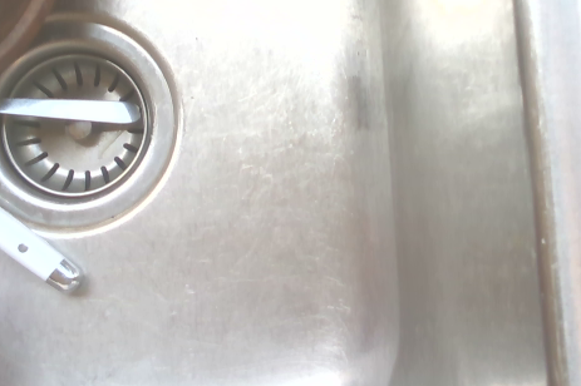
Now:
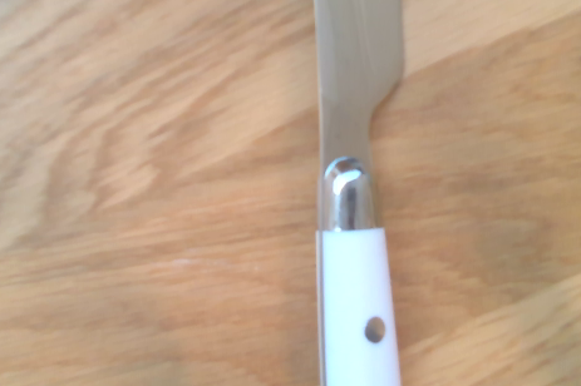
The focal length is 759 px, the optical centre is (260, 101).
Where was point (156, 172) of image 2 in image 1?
out of view
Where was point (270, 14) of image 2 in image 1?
out of view
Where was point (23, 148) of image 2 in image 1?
out of view
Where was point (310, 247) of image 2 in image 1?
out of view
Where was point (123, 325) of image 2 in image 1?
out of view
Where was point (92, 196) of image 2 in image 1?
out of view
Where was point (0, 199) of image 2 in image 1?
out of view
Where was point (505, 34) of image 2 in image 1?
out of view
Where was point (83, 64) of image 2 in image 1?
out of view
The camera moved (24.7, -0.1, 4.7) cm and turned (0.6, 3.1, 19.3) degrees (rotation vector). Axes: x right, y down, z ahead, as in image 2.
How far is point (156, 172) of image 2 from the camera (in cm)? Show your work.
Same point in image 1: out of view, so can't triangulate
Depth by eye ≈ 15.9 cm
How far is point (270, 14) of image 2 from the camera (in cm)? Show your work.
Same point in image 1: out of view, so can't triangulate
Depth by eye ≈ 16.1 cm
